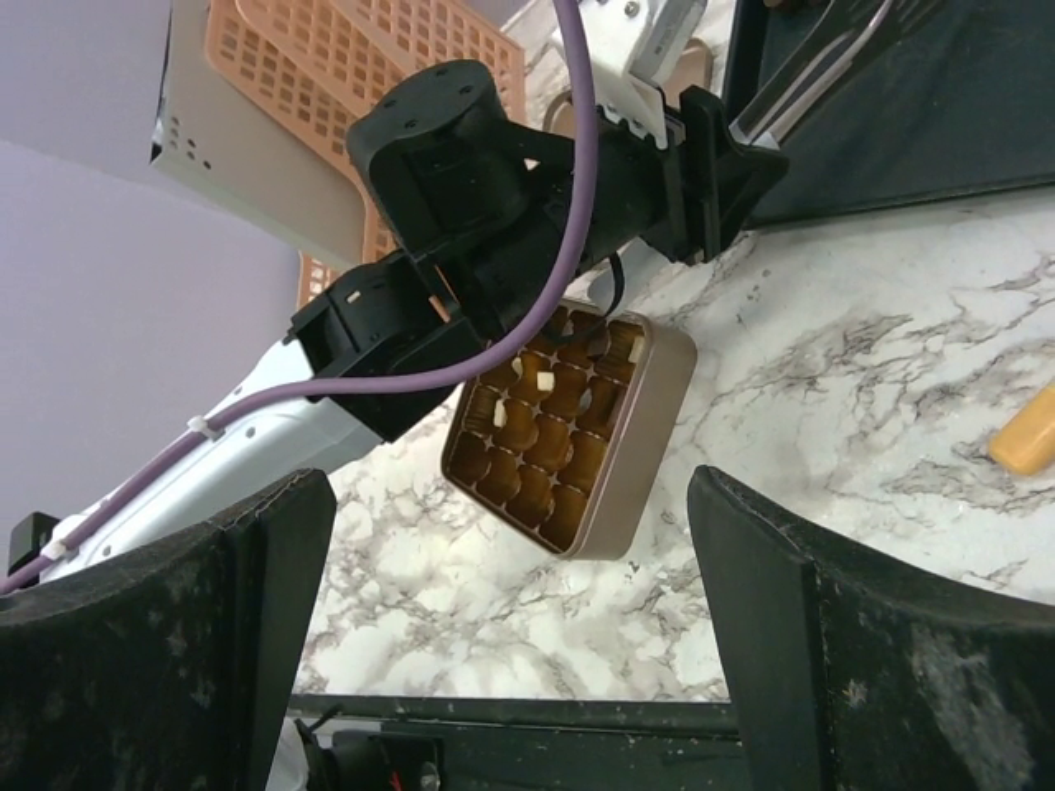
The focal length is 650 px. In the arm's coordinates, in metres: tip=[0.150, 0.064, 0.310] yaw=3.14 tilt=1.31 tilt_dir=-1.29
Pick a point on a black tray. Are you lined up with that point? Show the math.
Black tray: at (950, 116)
Spot straight below the gripper: (926, 550)
Gap right in the image ≈ 0.061 m
Gap up in the image ≈ 0.245 m
Image right, in the arm's axes = (cos(yaw), sin(yaw)) = (cos(3.14), sin(3.14)) = (-1.000, 0.002)
Image up, in the arm's axes = (-sin(yaw), cos(yaw)) = (-0.002, -1.000)
Move = gap right * image right + gap up * image up = 0.061 * (-1.000, 0.002) + 0.245 * (-0.002, -1.000) = (-0.061, -0.245) m
New position = tip + move = (0.150, 0.064) + (-0.061, -0.245) = (0.089, -0.181) m
Distance to move = sqrt((-0.061)^2 + (-0.245)^2) = 0.252 m
Lined up (within 0.02 m)? 0.252 >= 0.02, so no
